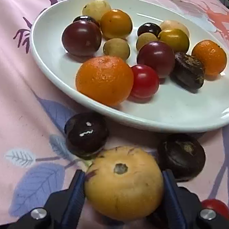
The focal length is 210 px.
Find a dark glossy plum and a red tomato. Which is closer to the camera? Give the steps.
Dark glossy plum: pixel (85, 134), depth ~ 14.1 cm
Red tomato: pixel (144, 81), depth ~ 17.9 cm
Depths: 14.1 < 17.9
Closer: dark glossy plum
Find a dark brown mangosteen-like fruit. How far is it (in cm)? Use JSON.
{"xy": [181, 151], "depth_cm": 15.6}
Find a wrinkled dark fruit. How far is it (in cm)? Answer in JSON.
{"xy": [188, 71], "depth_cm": 20.7}
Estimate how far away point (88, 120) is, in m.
0.147
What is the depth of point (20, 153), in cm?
14.4
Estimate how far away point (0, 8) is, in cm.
25.9
